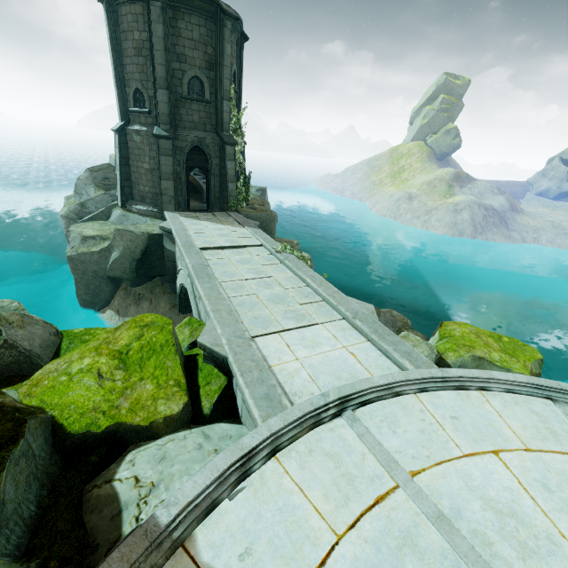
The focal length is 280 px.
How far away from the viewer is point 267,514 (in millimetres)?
3566

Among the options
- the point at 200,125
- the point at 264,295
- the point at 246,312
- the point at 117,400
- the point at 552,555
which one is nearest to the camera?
the point at 552,555

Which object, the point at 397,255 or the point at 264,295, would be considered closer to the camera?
the point at 264,295

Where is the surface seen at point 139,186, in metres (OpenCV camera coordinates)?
(-8.36, -5.63, 16.45)

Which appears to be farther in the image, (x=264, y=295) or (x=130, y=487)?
(x=264, y=295)

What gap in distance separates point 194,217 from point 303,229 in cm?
4037

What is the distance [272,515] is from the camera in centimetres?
356

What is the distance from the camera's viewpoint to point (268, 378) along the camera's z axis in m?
5.41

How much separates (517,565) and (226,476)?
143 inches

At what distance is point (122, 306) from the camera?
14773 mm

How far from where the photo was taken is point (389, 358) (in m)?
6.68

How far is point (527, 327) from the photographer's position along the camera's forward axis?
2919 centimetres

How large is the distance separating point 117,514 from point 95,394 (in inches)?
81.4

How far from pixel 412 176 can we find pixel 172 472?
2424 inches

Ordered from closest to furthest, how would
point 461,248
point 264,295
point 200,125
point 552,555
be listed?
point 552,555
point 264,295
point 200,125
point 461,248

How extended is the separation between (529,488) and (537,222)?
53.2 meters

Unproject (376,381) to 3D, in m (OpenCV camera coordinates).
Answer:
(1.82, 1.91, 5.58)

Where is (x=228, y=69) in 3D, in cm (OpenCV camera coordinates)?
(-290, -1122, 1487)

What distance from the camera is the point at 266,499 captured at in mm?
3715

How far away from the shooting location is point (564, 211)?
54969mm

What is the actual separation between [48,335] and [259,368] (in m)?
5.33

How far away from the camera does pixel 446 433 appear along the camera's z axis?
16.0 ft

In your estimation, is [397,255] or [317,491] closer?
[317,491]
